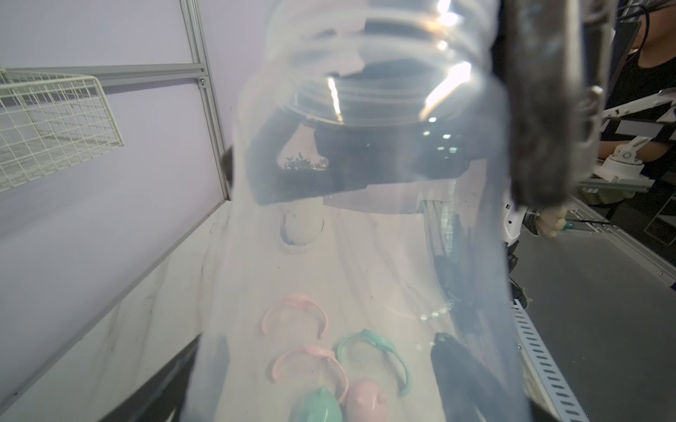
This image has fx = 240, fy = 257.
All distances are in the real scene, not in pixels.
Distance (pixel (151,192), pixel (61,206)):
17.6 cm.
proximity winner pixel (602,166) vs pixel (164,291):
Pixel (164,291).
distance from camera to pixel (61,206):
41.1 cm.
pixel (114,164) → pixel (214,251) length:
27.5 cm.
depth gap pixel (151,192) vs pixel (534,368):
17.1 cm.
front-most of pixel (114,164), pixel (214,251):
Pixel (114,164).
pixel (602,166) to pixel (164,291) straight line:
165.5 cm.
